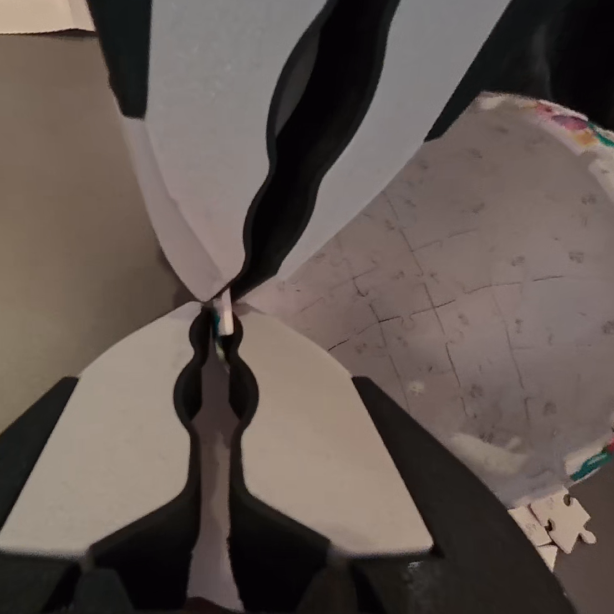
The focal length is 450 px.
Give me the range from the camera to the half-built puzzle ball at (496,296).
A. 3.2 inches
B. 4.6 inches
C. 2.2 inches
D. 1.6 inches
B. 4.6 inches
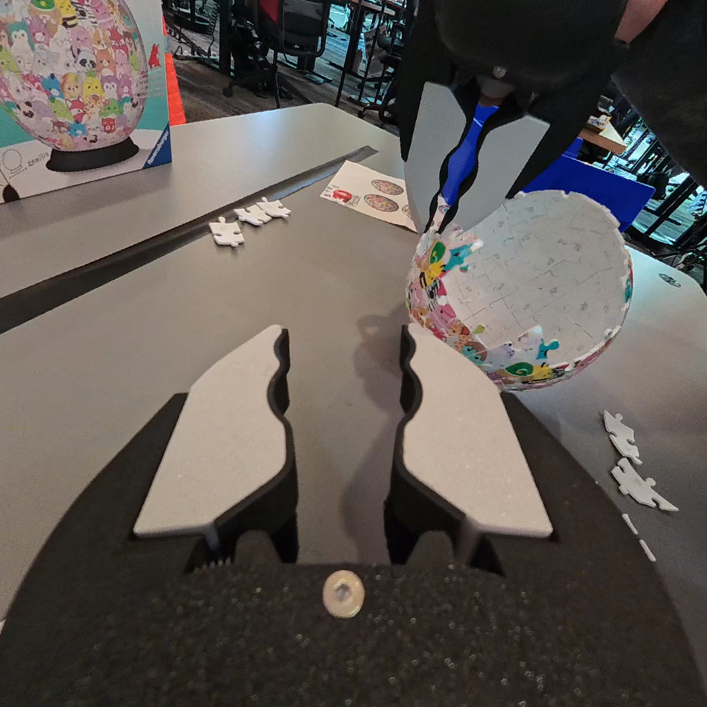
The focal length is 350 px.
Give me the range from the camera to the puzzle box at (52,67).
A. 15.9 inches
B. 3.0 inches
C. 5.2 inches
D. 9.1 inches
D. 9.1 inches
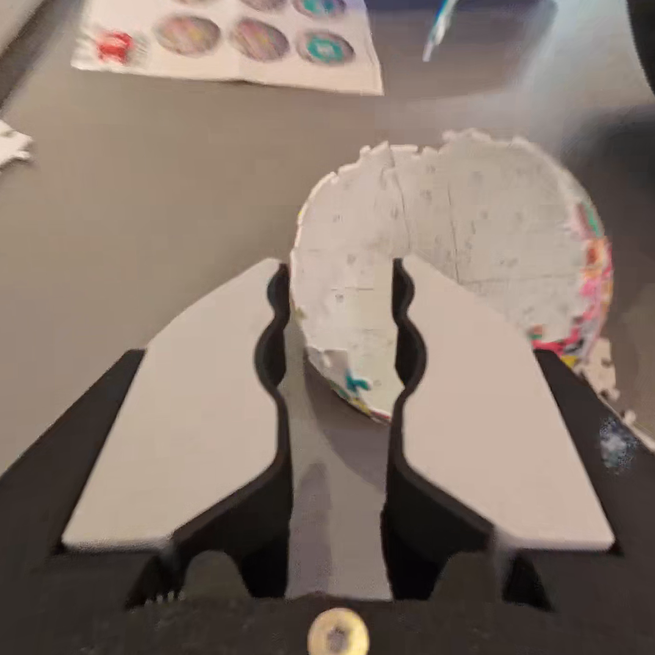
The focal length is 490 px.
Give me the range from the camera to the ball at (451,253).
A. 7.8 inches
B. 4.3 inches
A. 7.8 inches
